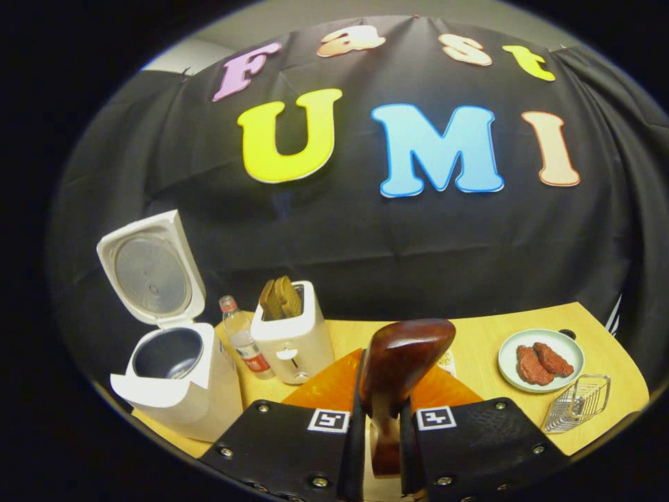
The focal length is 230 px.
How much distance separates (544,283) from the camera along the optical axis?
0.472 m

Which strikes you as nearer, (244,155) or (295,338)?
(295,338)

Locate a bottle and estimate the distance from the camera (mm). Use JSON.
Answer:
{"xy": [242, 338], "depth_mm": 362}

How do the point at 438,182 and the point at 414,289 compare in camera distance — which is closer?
the point at 438,182

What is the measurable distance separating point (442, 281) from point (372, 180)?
37.1 cm

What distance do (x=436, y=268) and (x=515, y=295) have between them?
298 mm

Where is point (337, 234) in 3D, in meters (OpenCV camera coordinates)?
(0.007, -0.051, 0.608)

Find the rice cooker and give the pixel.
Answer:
(169, 370)

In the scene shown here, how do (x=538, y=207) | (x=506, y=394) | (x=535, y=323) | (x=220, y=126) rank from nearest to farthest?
(x=506, y=394) → (x=535, y=323) → (x=538, y=207) → (x=220, y=126)

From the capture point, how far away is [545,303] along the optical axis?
0.485 metres

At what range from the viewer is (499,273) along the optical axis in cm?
51.8

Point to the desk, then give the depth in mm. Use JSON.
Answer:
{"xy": [490, 349], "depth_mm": 352}

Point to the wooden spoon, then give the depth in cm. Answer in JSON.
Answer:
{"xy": [395, 370], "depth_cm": 6.3}

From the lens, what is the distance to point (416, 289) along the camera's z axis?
1.968 feet

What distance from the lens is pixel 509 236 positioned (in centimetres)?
48.5

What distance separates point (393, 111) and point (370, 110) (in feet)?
0.210

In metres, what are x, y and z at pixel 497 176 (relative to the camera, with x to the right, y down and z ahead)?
(0.429, -0.240, 0.458)

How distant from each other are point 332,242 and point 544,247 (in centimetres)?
64.5

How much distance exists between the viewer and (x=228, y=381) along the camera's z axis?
0.990ft

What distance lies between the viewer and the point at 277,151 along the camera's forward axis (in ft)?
1.866

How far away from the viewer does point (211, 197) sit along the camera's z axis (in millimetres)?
646

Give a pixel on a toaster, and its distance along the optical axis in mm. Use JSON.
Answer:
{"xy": [291, 335], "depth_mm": 335}
